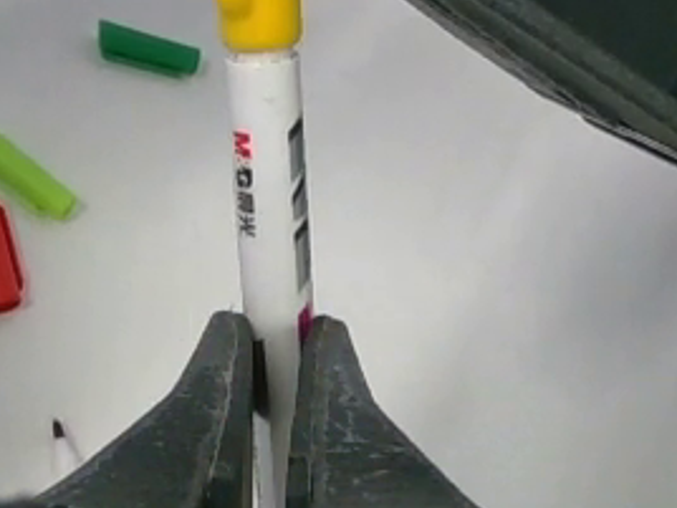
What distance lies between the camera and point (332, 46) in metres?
0.439

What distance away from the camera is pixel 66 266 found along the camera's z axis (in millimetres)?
345

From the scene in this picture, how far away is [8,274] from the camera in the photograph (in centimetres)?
32.7

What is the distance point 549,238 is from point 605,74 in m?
0.314

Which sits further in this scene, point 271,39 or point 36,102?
point 36,102

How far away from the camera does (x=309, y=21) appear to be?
0.451 m

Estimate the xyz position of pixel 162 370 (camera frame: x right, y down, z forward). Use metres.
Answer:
(-0.060, 0.040, 0.341)

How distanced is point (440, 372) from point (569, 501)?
69mm

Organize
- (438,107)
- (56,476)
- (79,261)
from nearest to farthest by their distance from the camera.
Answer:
(56,476) < (79,261) < (438,107)

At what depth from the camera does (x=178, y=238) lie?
1.202 ft

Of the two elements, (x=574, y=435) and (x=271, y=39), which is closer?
(x=271, y=39)

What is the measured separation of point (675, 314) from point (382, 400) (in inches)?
6.18

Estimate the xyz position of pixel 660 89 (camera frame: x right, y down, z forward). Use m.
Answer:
(0.042, -0.022, 0.130)

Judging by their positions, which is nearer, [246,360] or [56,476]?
[246,360]

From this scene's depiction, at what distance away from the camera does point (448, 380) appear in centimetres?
38.3

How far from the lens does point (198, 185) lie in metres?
0.380

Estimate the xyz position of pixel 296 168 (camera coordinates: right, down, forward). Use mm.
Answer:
(-6, -12, 135)

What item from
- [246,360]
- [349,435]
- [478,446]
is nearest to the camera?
[349,435]

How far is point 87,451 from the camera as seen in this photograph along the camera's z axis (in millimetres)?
318

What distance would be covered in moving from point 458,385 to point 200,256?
0.110 metres

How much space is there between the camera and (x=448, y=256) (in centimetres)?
41.0

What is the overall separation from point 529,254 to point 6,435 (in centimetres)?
22.7

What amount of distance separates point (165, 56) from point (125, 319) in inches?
4.43
